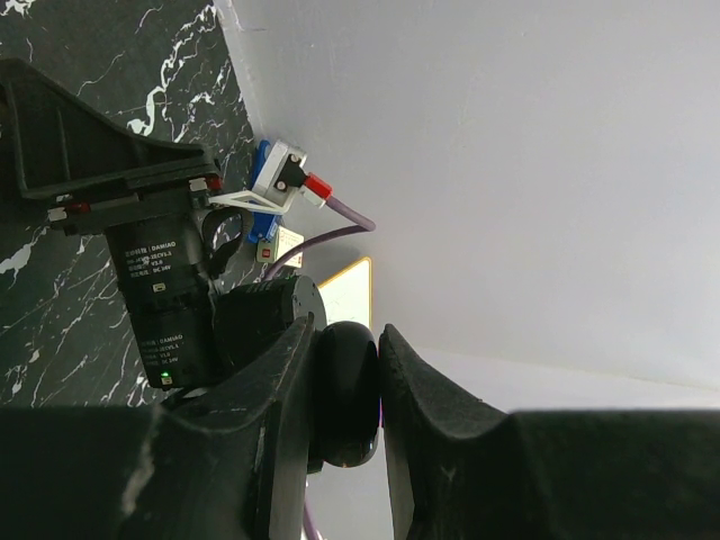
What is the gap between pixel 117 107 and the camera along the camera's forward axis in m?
0.35

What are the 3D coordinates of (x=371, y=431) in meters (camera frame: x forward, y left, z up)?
(0.129, -0.006, -0.046)

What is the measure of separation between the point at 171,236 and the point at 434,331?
2.672 feet

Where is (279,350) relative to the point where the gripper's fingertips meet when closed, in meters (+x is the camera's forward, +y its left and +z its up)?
(-0.038, 0.016, -0.001)

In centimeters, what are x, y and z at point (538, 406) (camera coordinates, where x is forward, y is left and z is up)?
(95.4, -40.6, -29.1)

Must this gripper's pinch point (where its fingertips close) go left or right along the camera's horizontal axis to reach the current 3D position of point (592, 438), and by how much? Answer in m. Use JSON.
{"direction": "right", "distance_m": 0.020}

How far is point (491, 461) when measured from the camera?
3.9 centimetres

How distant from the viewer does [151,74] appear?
1.278 ft

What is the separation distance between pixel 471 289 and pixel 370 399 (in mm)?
768

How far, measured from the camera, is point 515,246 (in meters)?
0.75

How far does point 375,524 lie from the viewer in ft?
2.74

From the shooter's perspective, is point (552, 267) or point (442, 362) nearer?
point (552, 267)

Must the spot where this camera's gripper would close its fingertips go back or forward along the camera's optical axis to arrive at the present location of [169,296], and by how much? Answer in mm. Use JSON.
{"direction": "forward", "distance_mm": 118}

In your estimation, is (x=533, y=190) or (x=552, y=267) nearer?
(x=533, y=190)

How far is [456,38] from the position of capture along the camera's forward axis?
50.7 centimetres

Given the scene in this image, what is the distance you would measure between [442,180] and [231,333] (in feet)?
1.62

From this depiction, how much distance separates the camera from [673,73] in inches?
19.26

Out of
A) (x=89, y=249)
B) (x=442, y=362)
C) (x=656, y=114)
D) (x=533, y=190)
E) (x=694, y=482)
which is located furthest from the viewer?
(x=442, y=362)

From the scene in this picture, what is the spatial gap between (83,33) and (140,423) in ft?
1.24

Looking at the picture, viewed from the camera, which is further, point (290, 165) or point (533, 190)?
point (533, 190)

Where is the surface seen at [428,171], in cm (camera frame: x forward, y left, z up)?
(66.2, -11.5, 15.2)

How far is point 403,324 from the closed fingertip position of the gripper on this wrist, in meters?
0.88

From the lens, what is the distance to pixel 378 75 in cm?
55.9

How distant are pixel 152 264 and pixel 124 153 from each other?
6.6 cm

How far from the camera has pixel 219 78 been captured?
0.51 meters

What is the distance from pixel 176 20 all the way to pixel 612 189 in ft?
1.93

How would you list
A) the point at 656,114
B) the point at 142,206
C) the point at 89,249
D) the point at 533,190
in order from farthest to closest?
1. the point at 533,190
2. the point at 656,114
3. the point at 89,249
4. the point at 142,206
